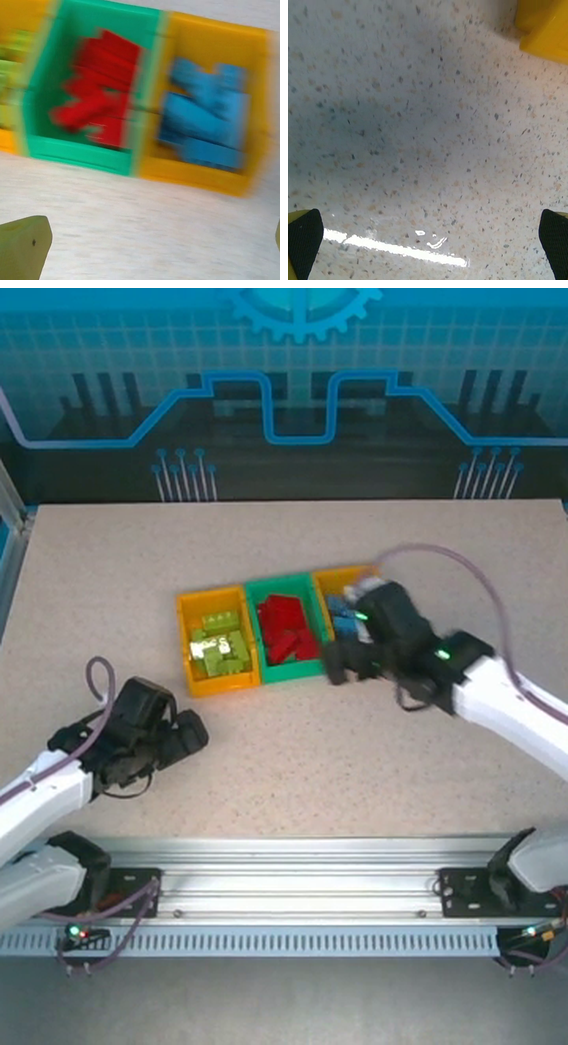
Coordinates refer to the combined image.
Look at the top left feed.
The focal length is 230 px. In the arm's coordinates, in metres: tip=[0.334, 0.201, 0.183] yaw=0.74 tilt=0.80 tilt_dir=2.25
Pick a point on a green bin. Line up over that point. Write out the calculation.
Green bin: pixel (77, 154)
Spot straight below the gripper: (154, 224)
Offset right in the picture ≈ -0.080 m
Offset up in the picture ≈ 0.068 m
Picture right, in the arm's axes = (cos(yaw), sin(yaw)) = (cos(0.74), sin(0.74)) = (0.738, 0.674)
Picture up, in the arm's axes = (-sin(yaw), cos(yaw)) = (-0.674, 0.738)
Move = offset right · picture right + offset up · picture up = -0.080 · (0.738, 0.674) + 0.068 · (-0.674, 0.738) = (-0.105, -0.004) m
Goal = tip + move = (0.334, 0.201) + (-0.105, -0.004) = (0.229, 0.197) m
Distance to move = √((-0.105)² + (-0.004)²) = 0.105 m
Lined up before moving (within 0.02 m)? 0.105 ≥ 0.02, so no
